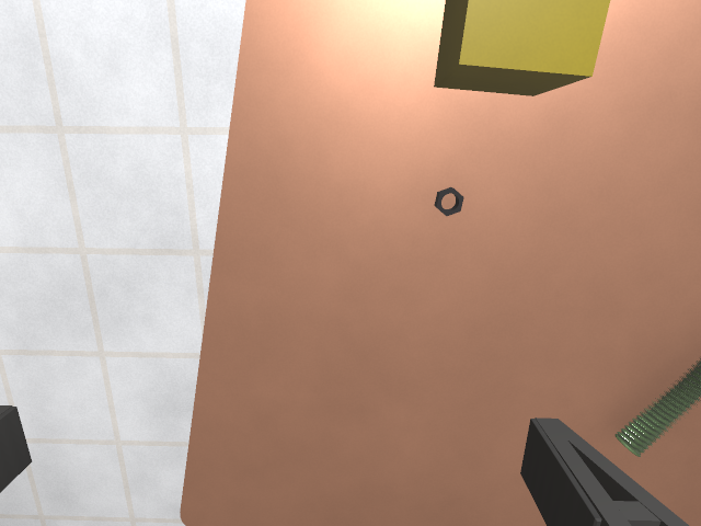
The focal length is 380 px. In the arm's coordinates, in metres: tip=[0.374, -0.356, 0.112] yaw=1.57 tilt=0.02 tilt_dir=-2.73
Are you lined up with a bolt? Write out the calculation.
Bolt: pixel (662, 413)
Where the gripper would land: (316, 297)
Offset right in the image: about 0.149 m
Offset up in the image: about -0.045 m
Image right, in the arm's axes = (cos(yaw), sin(yaw)) = (cos(1.57), sin(1.57)) = (0.001, 1.000)
Image up, in the arm's axes = (-sin(yaw), cos(yaw)) = (-1.000, 0.001)
Move = offset right * image right + offset up * image up = 0.149 * (0.001, 1.000) + (-0.045) * (-1.000, 0.001) = (0.045, 0.149) m
Goal = tip + move = (0.374, -0.356) + (0.045, 0.149) = (0.419, -0.207) m
Distance to move = sqrt(0.045^2 + 0.149^2) = 0.156 m
Lined up (within 0.02 m)? 0.156 >= 0.02, so no
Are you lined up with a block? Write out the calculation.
Block: pixel (518, 44)
Where the gripper would land: (316, 297)
Offset right in the image: about 0.060 m
Offset up in the image: about 0.089 m
Image right, in the arm's axes = (cos(yaw), sin(yaw)) = (cos(1.57), sin(1.57)) = (0.001, 1.000)
Image up, in the arm's axes = (-sin(yaw), cos(yaw)) = (-1.000, 0.001)
Move = offset right * image right + offset up * image up = 0.060 * (0.001, 1.000) + 0.089 * (-1.000, 0.001) = (-0.089, 0.060) m
Goal = tip + move = (0.374, -0.356) + (-0.089, 0.060) = (0.285, -0.296) m
Distance to move = sqrt((-0.089)^2 + 0.060^2) = 0.107 m
Lined up (within 0.02 m)? 0.107 >= 0.02, so no
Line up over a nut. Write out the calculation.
Nut: pixel (455, 207)
Where the gripper would land: (316, 297)
Offset right in the image: about 0.055 m
Offset up in the image: about 0.040 m
Image right, in the arm's axes = (cos(yaw), sin(yaw)) = (cos(1.57), sin(1.57)) = (0.001, 1.000)
Image up, in the arm's axes = (-sin(yaw), cos(yaw)) = (-1.000, 0.001)
Move = offset right * image right + offset up * image up = 0.055 * (0.001, 1.000) + 0.040 * (-1.000, 0.001) = (-0.040, 0.055) m
Goal = tip + move = (0.374, -0.356) + (-0.040, 0.055) = (0.334, -0.301) m
Distance to move = sqrt((-0.040)^2 + 0.055^2) = 0.068 m
Already lined up (within 0.02 m)? 0.068 >= 0.02, so no
